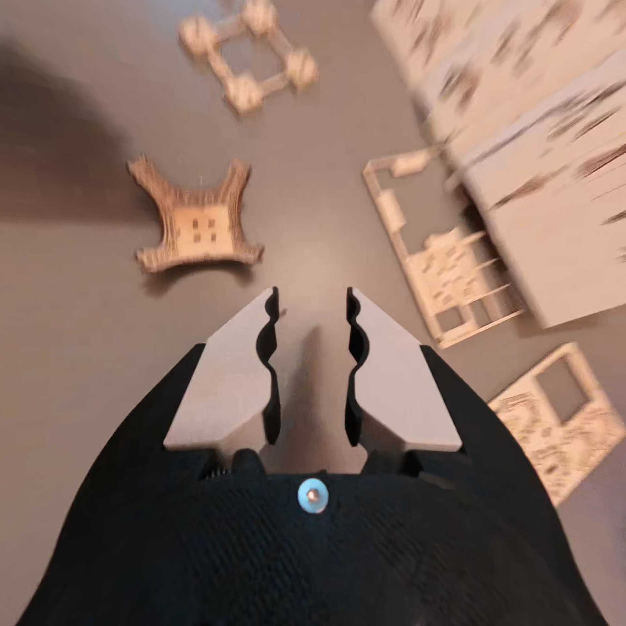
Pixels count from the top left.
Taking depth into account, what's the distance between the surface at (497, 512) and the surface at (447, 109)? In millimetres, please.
Just about 302 mm.
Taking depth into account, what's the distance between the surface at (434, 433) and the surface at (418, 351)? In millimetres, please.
Just about 31 mm.
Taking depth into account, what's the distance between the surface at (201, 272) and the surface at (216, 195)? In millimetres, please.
Just about 55 mm.
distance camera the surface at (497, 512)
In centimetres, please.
That's 5.1 cm.
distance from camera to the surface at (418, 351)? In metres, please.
Roughly 0.090 m.
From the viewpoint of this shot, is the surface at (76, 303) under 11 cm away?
no
